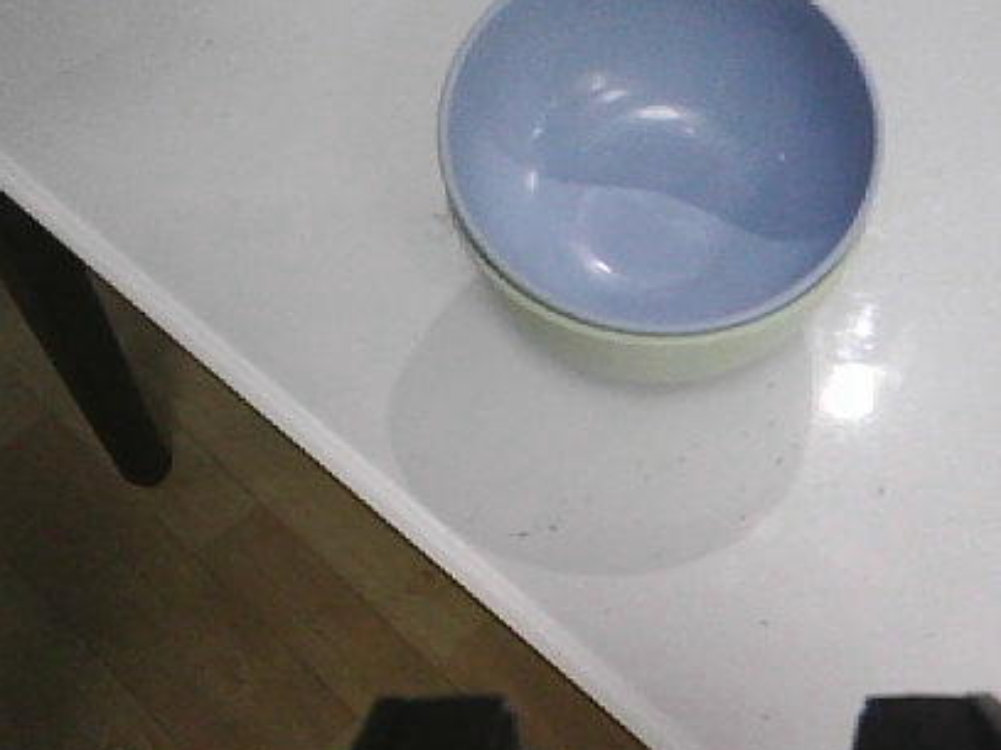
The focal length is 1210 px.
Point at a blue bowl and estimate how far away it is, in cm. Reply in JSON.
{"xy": [657, 146], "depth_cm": 42.8}
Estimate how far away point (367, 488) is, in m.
0.389
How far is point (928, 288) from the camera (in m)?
0.435
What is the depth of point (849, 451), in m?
0.400
